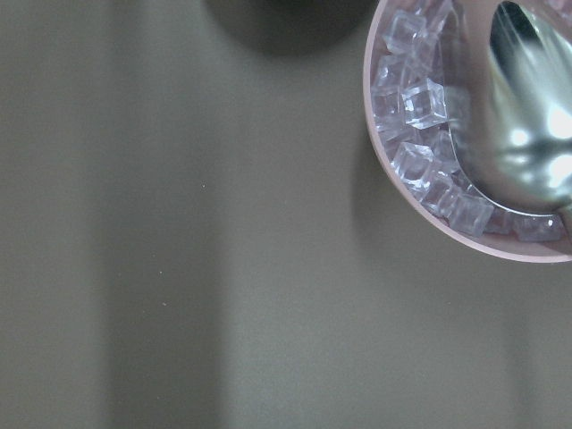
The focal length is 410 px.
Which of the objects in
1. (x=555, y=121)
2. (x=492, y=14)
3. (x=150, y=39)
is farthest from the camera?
(x=150, y=39)

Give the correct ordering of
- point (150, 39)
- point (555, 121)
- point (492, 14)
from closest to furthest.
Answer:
1. point (555, 121)
2. point (492, 14)
3. point (150, 39)

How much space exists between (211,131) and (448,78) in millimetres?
173

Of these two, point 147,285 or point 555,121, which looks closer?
point 555,121

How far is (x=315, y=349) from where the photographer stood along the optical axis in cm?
32.6

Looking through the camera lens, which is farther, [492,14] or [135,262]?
[135,262]

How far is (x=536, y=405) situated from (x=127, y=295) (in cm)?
33.6

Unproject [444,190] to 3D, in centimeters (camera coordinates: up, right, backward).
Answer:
(1.4, 9.7, -25.5)

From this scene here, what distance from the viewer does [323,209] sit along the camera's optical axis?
0.32 metres

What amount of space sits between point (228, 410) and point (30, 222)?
216 mm

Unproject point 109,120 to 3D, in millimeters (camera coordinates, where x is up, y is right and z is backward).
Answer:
(72, -138, -322)

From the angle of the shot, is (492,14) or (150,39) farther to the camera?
(150,39)

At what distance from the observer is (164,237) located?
12.77 inches

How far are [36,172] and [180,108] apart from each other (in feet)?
0.41

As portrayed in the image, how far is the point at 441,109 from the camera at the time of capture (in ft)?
0.85

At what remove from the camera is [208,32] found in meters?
0.32

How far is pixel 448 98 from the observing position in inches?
10.24

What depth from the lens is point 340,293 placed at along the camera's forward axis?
325 mm

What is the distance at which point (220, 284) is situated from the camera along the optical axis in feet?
1.07

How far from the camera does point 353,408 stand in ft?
1.07

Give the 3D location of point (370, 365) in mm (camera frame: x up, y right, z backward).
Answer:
(-121, 66, -326)

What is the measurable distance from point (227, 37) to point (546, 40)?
21.5 cm

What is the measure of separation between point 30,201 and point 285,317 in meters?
0.22
